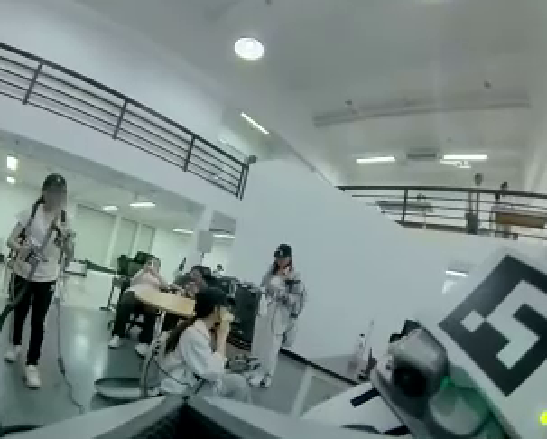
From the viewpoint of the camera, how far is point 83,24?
12.475ft

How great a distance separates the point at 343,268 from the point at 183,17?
18.555 ft

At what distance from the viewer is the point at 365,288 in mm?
4498

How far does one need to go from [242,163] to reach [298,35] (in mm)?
3121

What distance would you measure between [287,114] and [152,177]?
4990mm

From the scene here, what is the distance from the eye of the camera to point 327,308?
15.208ft

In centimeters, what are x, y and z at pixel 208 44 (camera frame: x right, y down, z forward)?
(-118.0, -388.2, 555.9)

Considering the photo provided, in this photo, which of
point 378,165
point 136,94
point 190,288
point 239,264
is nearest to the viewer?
point 190,288

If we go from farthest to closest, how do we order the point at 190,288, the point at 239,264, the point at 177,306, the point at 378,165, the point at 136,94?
the point at 378,165 > the point at 239,264 > the point at 136,94 > the point at 190,288 > the point at 177,306

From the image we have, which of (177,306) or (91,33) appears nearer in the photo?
(177,306)

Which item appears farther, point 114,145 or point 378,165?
point 378,165

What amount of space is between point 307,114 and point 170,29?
470.5cm

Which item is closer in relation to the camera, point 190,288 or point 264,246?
point 190,288

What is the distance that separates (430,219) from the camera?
6.52 meters

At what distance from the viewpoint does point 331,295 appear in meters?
4.70

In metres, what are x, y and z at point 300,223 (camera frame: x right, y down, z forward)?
(0.520, 0.065, 5.447)

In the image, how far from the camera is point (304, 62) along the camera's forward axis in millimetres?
6386

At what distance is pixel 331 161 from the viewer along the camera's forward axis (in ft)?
34.03

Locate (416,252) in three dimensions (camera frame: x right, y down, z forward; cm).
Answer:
(226.8, 44.8, 437.1)

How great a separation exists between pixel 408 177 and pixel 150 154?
8.21 m

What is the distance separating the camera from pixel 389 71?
630.8cm

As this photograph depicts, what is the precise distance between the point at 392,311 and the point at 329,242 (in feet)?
5.11

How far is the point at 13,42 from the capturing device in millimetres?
2784
